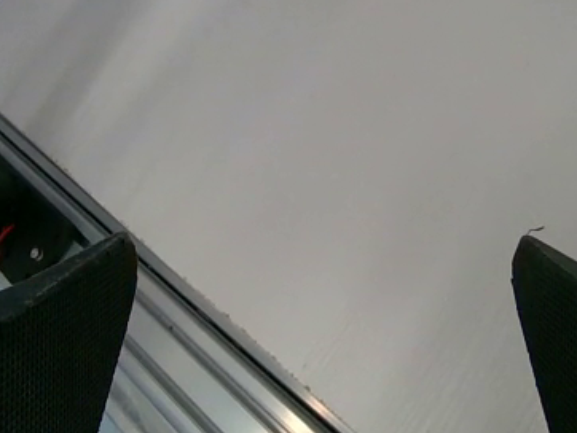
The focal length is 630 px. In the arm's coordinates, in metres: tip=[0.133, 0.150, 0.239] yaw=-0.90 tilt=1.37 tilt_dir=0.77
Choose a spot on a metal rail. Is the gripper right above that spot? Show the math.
Metal rail: at (220, 362)
Spot straight below the gripper: (518, 379)
Offset right in the picture ≈ -0.193 m
Offset up in the picture ≈ 0.022 m
Picture right, in the arm's axes = (cos(yaw), sin(yaw)) = (cos(-0.90), sin(-0.90)) = (0.622, -0.783)
Picture up, in the arm's axes = (-sin(yaw), cos(yaw)) = (0.783, 0.622)
Move = offset right × picture right + offset up × picture up = -0.193 × (0.622, -0.783) + 0.022 × (0.783, 0.622) = (-0.103, 0.165) m
Goal = tip + move = (0.133, 0.150) + (-0.103, 0.165) = (0.030, 0.315) m
Distance to move = √((-0.103)² + 0.165²) = 0.195 m
Lined up (within 0.02 m)? 0.195 ≥ 0.02, so no
